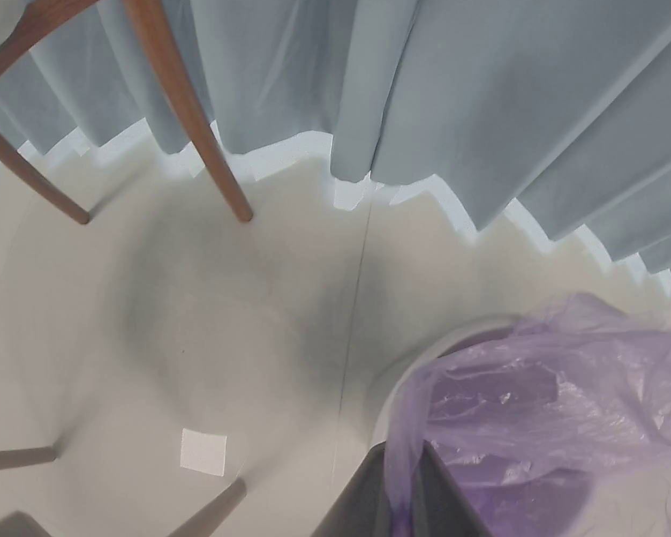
Point 310,521 appears at a camera distance of 309 mm.
Point 266,515 appears at a camera distance of 311 mm.
Point 347,111 appears at a camera distance of 321 mm.
Point 448,286 appears at a camera distance of 434 mm.
Point 481,178 appears at a camera distance of 389 mm.
Point 285,494 appears at a camera distance of 323 mm.
